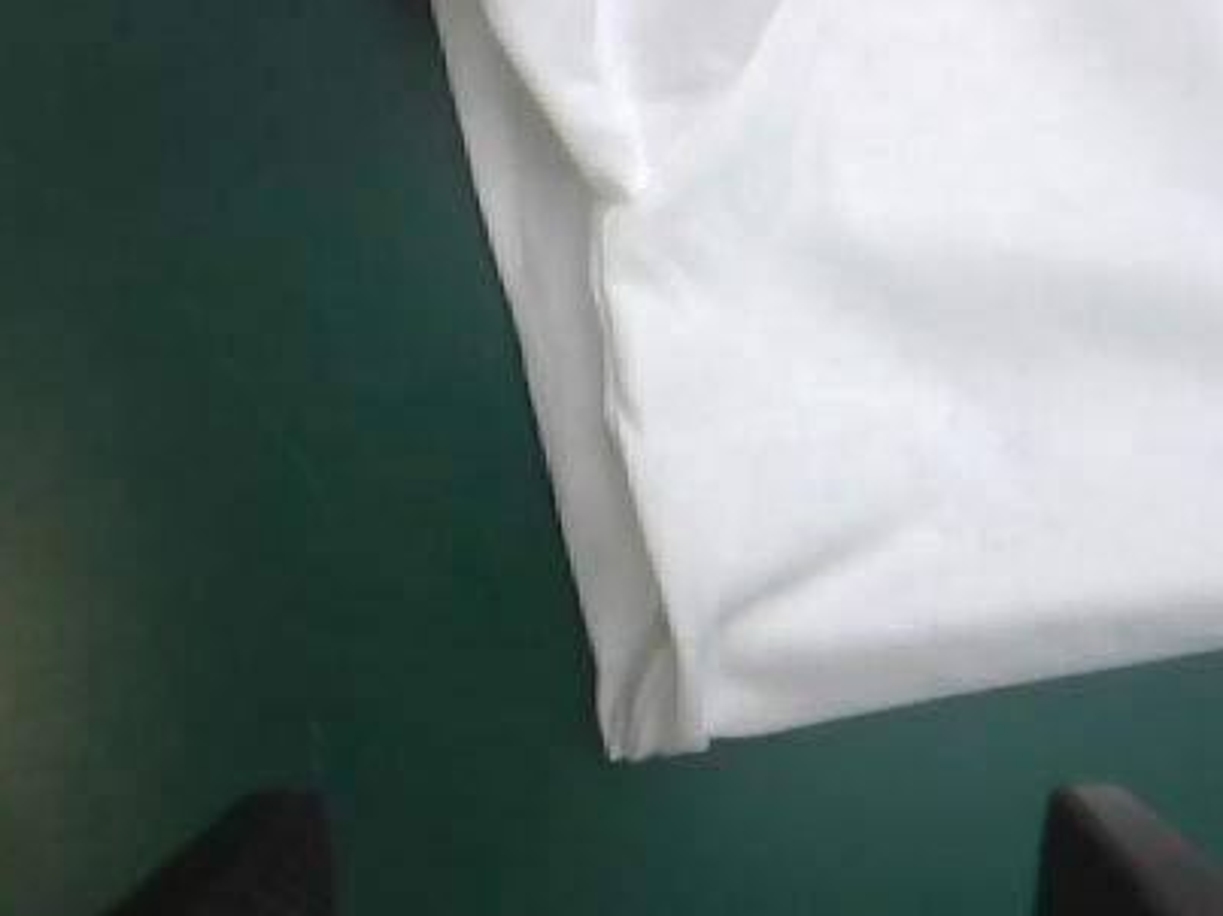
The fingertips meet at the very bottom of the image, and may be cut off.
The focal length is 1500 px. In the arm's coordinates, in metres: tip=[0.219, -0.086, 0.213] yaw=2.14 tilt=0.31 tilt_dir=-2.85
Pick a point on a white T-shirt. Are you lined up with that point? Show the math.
White T-shirt: at (1054, 259)
Where the gripper would land: (620, 637)
Gap right in the image ~ 0.075 m
Gap up in the image ~ 0.062 m
Image right, in the arm's axes = (cos(yaw), sin(yaw)) = (cos(2.14), sin(2.14)) = (-0.539, 0.842)
Image up, in the arm's axes = (-sin(yaw), cos(yaw)) = (-0.842, -0.539)
Move = gap right * image right + gap up * image up = 0.075 * (-0.539, 0.842) + 0.062 * (-0.842, -0.539) = (-0.093, 0.030) m
Target = tip + move = (0.219, -0.086) + (-0.093, 0.030) = (0.126, -0.056) m
Distance to move = sqrt((-0.093)**2 + 0.030**2) = 0.098 m
Lined up (within 0.02 m)? 0.098 >= 0.02, so no
